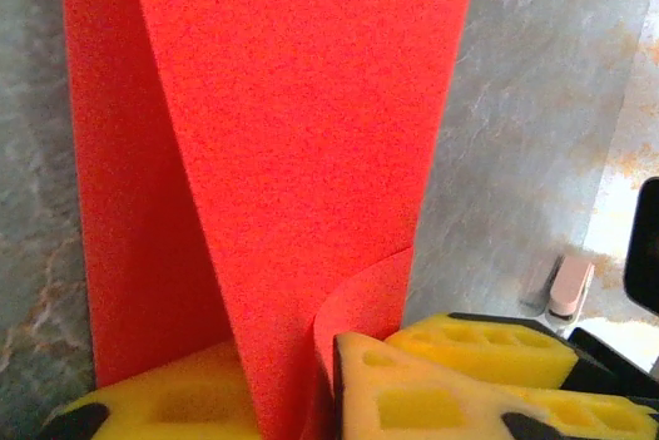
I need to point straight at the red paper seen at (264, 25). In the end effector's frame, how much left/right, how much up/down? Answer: left 0.7 centimetres; up 6.1 centimetres
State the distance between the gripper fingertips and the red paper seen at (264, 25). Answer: 6.1 centimetres
